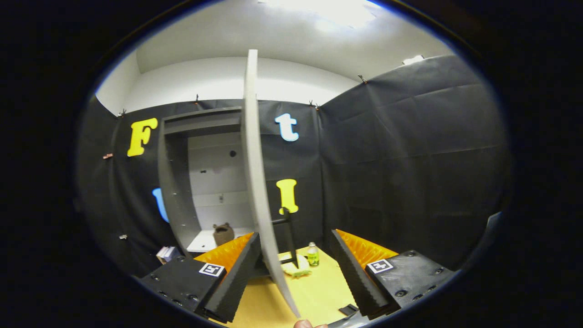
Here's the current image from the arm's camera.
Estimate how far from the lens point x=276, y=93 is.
Approx. 1.151 m
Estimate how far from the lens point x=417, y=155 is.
Approx. 0.571 m
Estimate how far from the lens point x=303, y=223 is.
Approx. 1.146 m
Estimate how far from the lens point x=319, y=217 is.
Approx. 1.208 m
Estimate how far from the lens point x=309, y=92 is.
Approx. 1.293 m
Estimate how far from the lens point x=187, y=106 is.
Approx. 0.799 m
